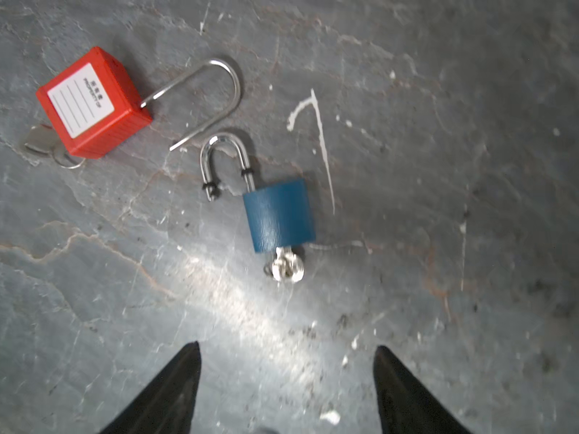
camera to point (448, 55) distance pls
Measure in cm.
13.9 cm

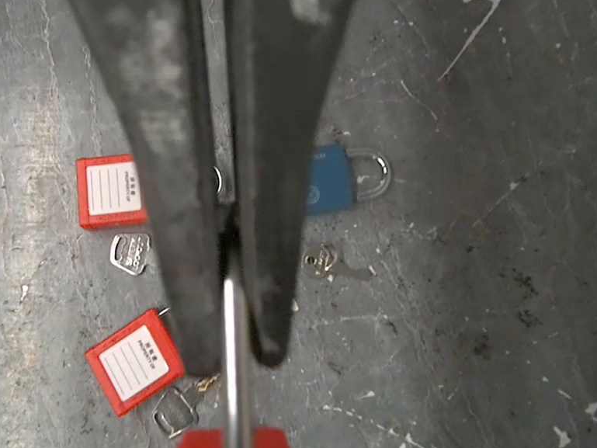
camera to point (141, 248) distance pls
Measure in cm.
30.7 cm

